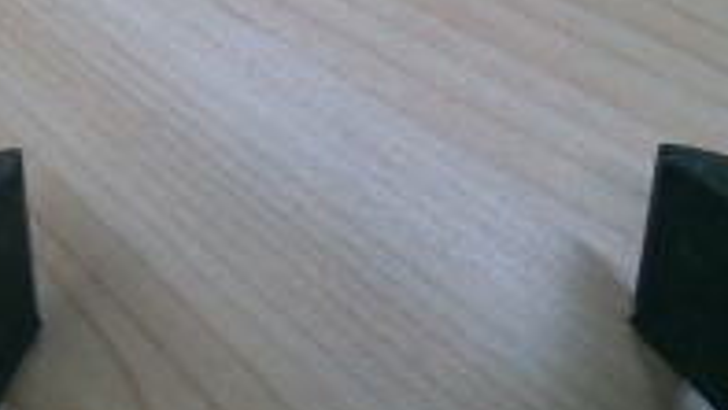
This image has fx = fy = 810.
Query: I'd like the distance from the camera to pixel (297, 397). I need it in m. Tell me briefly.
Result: In this image, the depth of pixel (297, 397) is roughly 0.101 m.
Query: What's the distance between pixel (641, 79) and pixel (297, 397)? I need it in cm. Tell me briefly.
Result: A string stretched from pixel (641, 79) to pixel (297, 397) would measure 7.0 cm.
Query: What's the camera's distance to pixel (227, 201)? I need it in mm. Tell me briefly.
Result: Seen from the camera, pixel (227, 201) lies at a depth of 110 mm.
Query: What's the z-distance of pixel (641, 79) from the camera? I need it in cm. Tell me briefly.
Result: Pixel (641, 79) appears at a camera distance of 12.6 cm.
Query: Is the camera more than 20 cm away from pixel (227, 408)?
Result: no
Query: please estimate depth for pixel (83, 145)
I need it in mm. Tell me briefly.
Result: In camera coordinates, pixel (83, 145) has a depth of 111 mm.
